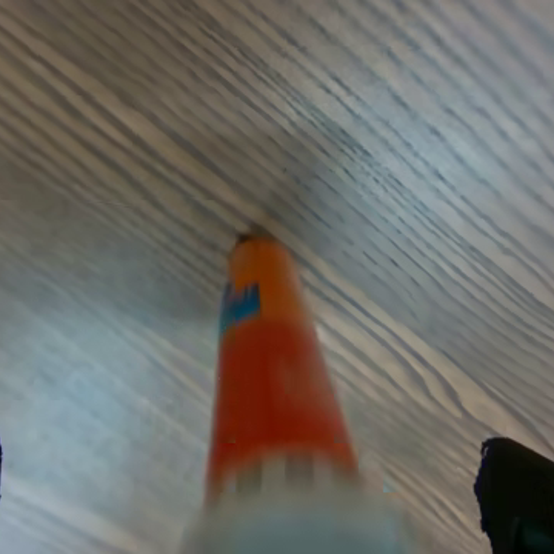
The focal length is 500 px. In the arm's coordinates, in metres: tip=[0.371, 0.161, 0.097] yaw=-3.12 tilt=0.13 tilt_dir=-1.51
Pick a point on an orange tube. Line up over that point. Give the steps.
Orange tube: at (277, 414)
Where the gripper would land: (232, 440)
Offset right in the picture ~ 0.008 m
Offset up in the picture ~ 0.007 m
Picture right, in the arm's axes = (cos(yaw), sin(yaw)) = (cos(-3.12), sin(-3.12)) = (-1.000, -0.022)
Picture up, in the arm's axes = (-sin(yaw), cos(yaw)) = (0.022, -1.000)
Move = offset right * picture right + offset up * picture up = 0.008 * (-1.000, -0.022) + 0.007 * (0.022, -1.000) = (-0.008, -0.007) m
New position = tip + move = (0.371, 0.161) + (-0.008, -0.007) = (0.363, 0.154) m
Length of the move = sqrt((-0.008)**2 + (-0.007)**2) = 0.011 m
Lined up to begin with (within 0.02 m)? 0.011 < 0.02, so yes
